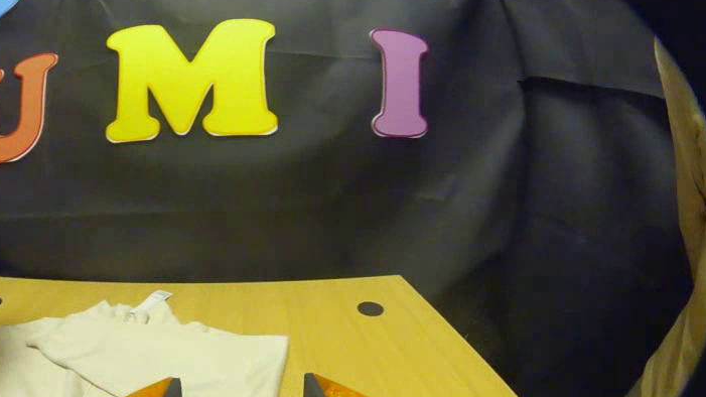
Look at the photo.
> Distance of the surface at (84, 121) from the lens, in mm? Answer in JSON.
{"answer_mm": 510}
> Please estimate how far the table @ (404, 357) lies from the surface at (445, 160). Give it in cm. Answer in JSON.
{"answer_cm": 57.2}
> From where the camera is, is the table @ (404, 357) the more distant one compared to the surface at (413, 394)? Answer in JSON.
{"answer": true}
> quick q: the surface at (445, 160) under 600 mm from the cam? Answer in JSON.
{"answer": false}
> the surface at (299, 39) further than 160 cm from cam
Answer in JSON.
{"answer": false}
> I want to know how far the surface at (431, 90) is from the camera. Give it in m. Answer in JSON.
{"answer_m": 0.811}
